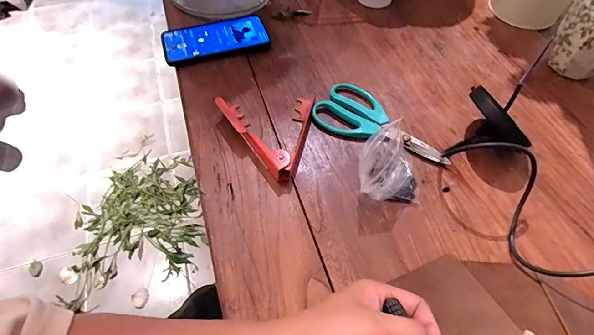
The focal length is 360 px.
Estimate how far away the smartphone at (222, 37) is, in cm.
55.2
